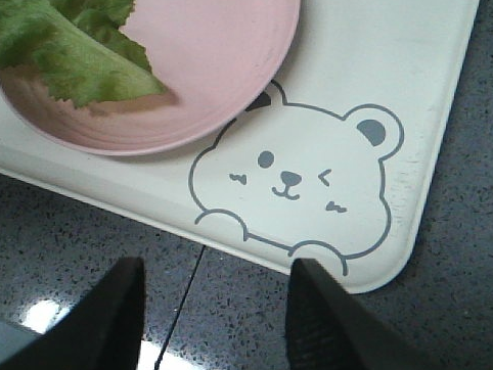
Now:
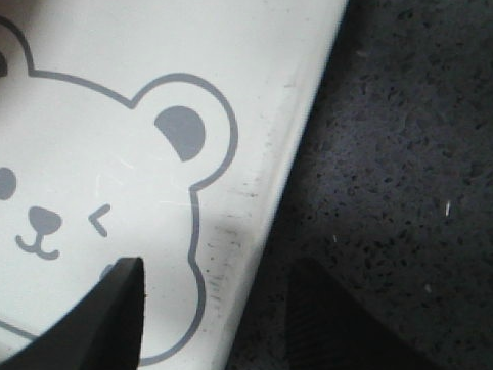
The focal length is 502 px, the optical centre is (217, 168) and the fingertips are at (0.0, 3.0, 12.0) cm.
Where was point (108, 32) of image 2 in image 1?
[329, 85]
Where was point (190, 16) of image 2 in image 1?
[374, 78]
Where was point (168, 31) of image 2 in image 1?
[362, 84]
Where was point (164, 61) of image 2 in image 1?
[360, 98]
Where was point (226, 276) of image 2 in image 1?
[404, 204]
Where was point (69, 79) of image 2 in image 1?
[306, 106]
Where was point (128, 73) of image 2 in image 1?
[340, 103]
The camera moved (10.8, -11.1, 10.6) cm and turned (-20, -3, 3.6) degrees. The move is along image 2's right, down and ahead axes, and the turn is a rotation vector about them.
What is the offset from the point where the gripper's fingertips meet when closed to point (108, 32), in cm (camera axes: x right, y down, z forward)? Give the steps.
Match in image 1: (329, 85)
Lens distortion: small
Corrected for the turn = (329, 85) rotated by (20, 3, -3.6) degrees = (362, -127)
Shift in x = 362 - 108 = 254 px
Pixels from centre = 362 - 217 = 145 px
Depth = (focal length * move right - pixels from centre * move ahead) / shift = (502 * 10.8 - 145 * 10.6) / 254 = (5421.6 - 1537) / 254 = 3884.6 / 254 = 15.3 cm
Right of the camera = (x - centre x) * depth / focal length = (108 - 217) * 15.3 / 502 = -3.3 cm
Down from the camera = (y - centre y) * depth / focal length = (32 - 168) * 15.3 / 502 = -4.1 cm
From the fingertips = (right, down, depth) - fingertips = (-3.3, -4.1, 15.3) - (0.0, 3.0, 12.0) = (-3.3, -7.1, 3.3) cm
Between the fingers? no
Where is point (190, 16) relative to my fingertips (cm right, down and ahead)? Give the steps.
Match in image 1: (374, 78)
Lens distortion: small
Corrected for the turn = (374, 78) rotated by (20, 3, -3.6) degrees = (416, -141)
Shift in x = 416 - 190 = 226 px
Pixels from centre = 416 - 217 = 199 px
Depth = (focal length * move right - pixels from centre * move ahead) / shift = (502 * 10.8 - 199 * 10.6) / 226 = (5421.6 - 2109.4) / 226 = 3312.2 / 226 = 14.7 cm
Right of the camera = (x - centre x) * depth / focal length = (190 - 217) * 14.7 / 502 = -0.8 cm
Down from the camera = (y - centre y) * depth / focal length = (16 - 168) * 14.7 / 502 = -4.5 cm
From the fingertips = (right, down, depth) - fingertips = (-0.8, -4.5, 14.7) - (0.0, 3.0, 12.0) = (-0.8, -7.5, 2.7) cm
Between the fingers? no
